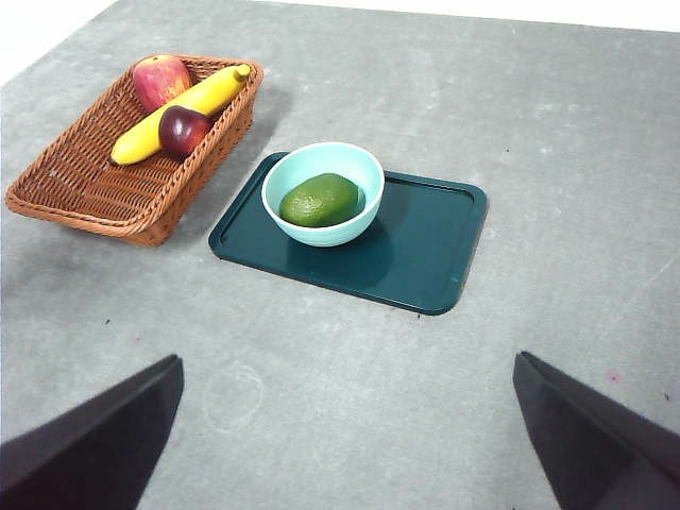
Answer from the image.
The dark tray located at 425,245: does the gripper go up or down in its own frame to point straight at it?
down
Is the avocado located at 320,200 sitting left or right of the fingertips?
left
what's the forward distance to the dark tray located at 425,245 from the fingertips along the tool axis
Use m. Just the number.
0.341
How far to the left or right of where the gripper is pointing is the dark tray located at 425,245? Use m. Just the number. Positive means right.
0.076
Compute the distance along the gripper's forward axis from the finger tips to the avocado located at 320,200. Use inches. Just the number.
13.5
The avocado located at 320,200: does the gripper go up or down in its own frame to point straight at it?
down
